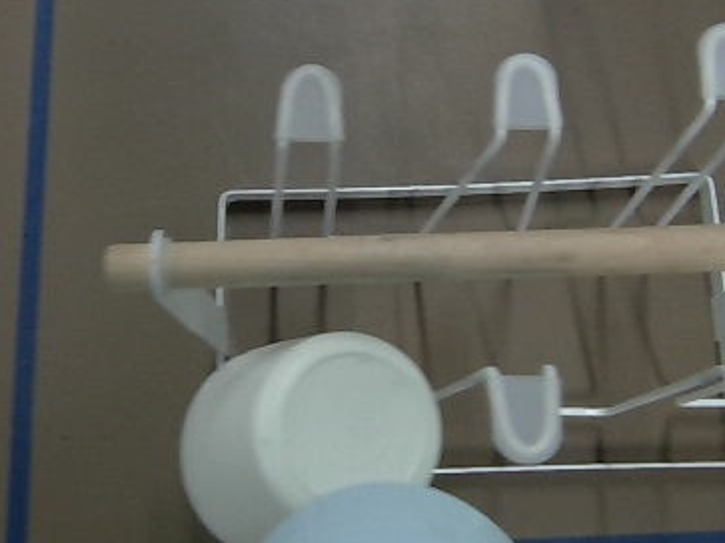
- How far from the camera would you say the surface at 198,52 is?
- 0.451m
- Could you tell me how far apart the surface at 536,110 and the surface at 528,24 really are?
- 0.188m
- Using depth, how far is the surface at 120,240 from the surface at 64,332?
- 0.050m
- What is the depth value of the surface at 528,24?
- 0.455m
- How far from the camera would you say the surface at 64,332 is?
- 0.427m
